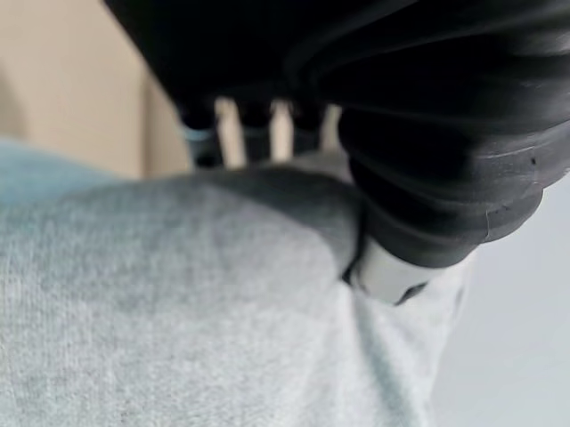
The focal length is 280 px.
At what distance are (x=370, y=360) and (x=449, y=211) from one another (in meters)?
0.059

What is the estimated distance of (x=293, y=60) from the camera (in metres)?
0.066

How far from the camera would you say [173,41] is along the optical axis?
0.244 ft

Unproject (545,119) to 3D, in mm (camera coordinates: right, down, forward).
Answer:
(42, -18, 46)

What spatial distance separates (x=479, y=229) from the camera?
0.062 metres

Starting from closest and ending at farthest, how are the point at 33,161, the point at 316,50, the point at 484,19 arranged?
1. the point at 484,19
2. the point at 316,50
3. the point at 33,161

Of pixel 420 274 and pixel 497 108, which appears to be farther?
pixel 420 274

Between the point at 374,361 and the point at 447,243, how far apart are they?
2.11 inches

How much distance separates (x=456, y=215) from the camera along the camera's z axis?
2.39 inches

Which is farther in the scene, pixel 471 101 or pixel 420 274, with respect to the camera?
pixel 420 274

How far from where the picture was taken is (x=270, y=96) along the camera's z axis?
0.086 m

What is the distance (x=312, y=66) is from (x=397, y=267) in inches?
2.10

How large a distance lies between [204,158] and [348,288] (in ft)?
0.289

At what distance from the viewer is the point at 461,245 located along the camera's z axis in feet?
0.206

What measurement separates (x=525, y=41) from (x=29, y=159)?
0.139 meters

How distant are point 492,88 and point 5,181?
0.120 meters

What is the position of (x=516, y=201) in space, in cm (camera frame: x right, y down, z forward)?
(4.9, -0.6, 6.1)

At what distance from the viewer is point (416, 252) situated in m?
0.067

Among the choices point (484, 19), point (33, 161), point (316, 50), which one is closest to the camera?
point (484, 19)

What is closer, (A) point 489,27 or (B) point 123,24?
(A) point 489,27

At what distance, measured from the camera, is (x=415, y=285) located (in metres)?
0.082

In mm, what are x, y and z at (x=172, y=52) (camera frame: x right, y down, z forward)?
(-33, -49, 78)

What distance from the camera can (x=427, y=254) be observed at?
0.067 metres
